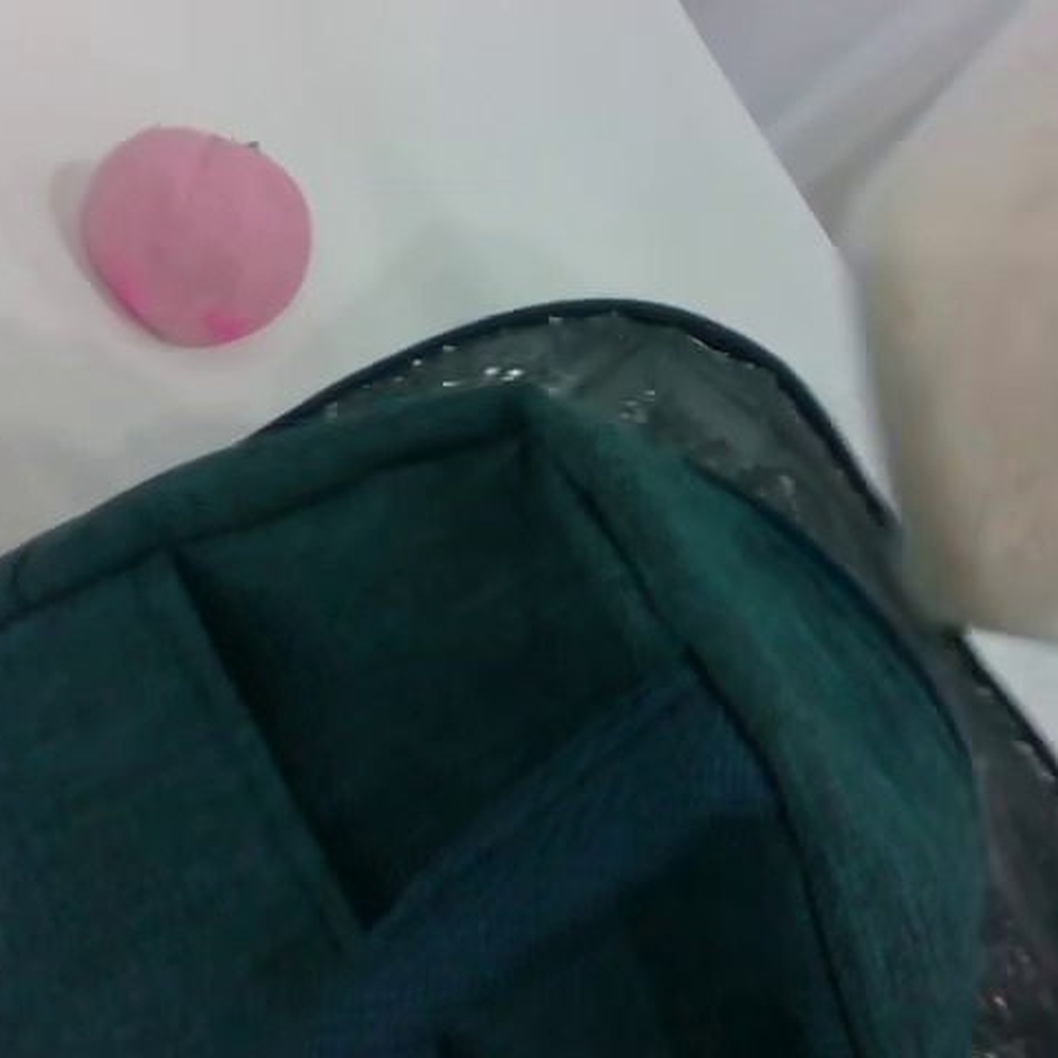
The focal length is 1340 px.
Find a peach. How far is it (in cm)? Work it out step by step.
Location: (199, 234)
Endpoints: (83, 208), (305, 271)
Apparent size = sqrt((305 - 83)^2 + (271 - 208)^2) = 231 px
Physical size: about 6.8 cm
Distance = focal length * physical size / apparent size = 1340 * 6.8 / 231 = 39.4 cm
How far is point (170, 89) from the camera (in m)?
0.462
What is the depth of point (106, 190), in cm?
39.5
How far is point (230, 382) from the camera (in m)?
0.417
